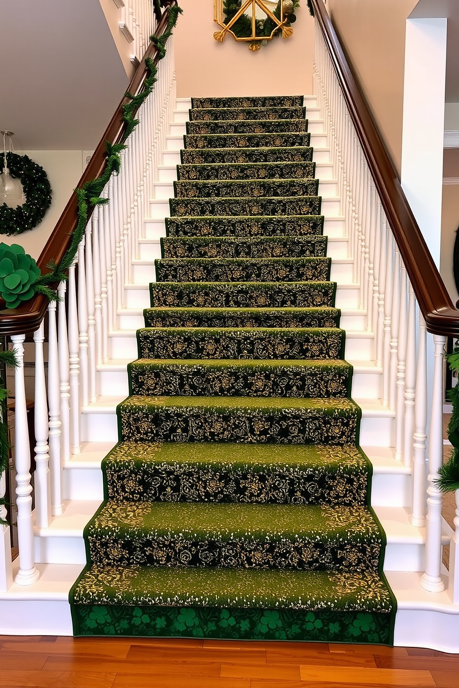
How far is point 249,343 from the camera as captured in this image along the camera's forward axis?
8.05 ft

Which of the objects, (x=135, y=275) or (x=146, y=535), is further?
(x=135, y=275)

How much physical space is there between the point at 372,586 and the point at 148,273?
199cm

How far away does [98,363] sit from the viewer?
2.41 meters

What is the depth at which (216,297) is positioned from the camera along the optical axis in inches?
109

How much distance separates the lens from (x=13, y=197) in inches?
185

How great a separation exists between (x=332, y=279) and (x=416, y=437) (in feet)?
4.35

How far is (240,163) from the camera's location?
3578mm

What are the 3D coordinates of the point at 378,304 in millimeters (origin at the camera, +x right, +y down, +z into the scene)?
(689, -183, 2366)

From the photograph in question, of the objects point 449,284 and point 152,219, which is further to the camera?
point 449,284

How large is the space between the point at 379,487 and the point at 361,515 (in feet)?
0.47

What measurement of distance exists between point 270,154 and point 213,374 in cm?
210

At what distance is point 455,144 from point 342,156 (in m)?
0.75

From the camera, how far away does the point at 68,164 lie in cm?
487

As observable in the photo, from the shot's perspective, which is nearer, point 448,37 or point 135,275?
point 448,37

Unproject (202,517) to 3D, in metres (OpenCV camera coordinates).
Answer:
(-0.10, 0.63, 1.86)

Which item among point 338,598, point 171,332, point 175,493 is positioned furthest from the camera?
point 171,332

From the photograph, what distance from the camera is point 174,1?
4.13 metres

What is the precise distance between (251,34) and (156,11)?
1929mm

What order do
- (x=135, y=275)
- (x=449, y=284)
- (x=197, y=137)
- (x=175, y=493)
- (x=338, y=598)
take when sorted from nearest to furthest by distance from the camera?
1. (x=338, y=598)
2. (x=175, y=493)
3. (x=135, y=275)
4. (x=197, y=137)
5. (x=449, y=284)

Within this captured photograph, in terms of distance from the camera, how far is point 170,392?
234 centimetres

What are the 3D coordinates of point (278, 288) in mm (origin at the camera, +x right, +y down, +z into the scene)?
(262, -295, 2734)

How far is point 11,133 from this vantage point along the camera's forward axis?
14.0 ft
